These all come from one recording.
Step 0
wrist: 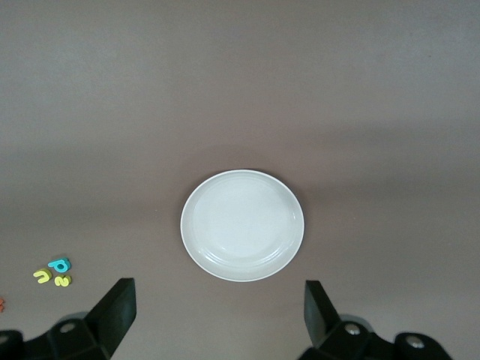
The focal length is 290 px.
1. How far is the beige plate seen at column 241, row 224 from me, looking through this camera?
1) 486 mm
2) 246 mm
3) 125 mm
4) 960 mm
1)
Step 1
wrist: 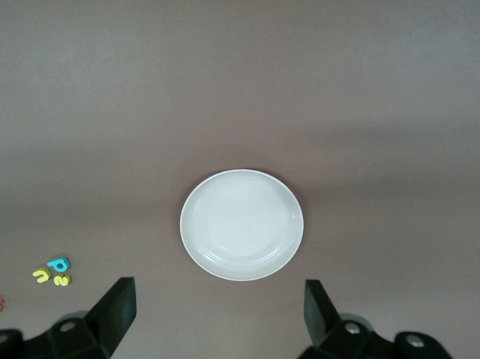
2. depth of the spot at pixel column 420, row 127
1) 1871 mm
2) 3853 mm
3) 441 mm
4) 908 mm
3)
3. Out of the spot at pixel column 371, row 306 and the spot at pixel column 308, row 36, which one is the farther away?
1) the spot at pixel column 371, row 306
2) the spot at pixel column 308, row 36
1)
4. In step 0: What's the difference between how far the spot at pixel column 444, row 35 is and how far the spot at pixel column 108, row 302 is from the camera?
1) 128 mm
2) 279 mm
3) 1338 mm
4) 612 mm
2)
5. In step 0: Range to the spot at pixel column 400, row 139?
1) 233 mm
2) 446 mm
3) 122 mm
2)
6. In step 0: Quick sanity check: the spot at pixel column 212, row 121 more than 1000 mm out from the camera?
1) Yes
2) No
2)
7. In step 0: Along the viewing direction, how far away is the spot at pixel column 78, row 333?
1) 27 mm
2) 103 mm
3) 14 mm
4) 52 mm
2)
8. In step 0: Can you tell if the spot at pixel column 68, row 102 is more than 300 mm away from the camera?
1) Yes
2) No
1)
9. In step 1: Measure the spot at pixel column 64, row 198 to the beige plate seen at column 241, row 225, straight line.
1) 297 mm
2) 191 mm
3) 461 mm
1)
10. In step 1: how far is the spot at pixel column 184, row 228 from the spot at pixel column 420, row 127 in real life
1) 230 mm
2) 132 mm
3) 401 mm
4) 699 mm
3)
